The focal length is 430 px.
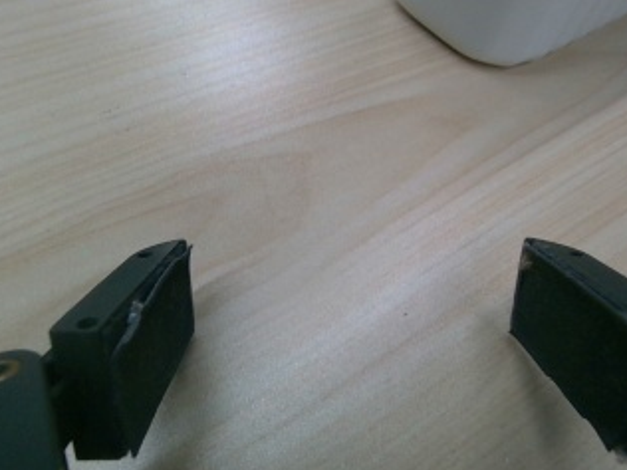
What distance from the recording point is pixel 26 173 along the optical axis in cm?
12.5

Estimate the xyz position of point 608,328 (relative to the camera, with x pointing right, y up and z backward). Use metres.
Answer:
(0.046, -0.015, -0.067)

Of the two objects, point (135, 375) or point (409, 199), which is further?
point (409, 199)

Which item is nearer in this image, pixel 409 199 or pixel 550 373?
pixel 550 373

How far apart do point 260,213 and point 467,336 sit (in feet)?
0.207

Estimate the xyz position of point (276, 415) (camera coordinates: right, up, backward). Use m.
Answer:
(-0.008, -0.040, -0.095)

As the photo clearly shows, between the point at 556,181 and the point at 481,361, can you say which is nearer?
the point at 481,361

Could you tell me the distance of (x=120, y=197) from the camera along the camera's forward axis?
122 millimetres

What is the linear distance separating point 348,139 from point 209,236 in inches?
2.11

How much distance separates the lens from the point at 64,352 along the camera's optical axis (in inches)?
2.37

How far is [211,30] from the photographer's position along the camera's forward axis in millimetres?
162

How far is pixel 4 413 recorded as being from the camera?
0.052 meters

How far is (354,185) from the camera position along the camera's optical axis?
12.7 cm

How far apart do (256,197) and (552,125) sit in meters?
0.102

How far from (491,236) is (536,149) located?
39 millimetres

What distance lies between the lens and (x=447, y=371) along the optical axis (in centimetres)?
10.1

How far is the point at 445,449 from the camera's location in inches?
3.65

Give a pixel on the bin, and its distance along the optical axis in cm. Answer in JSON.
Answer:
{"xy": [526, 22], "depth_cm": 13.7}
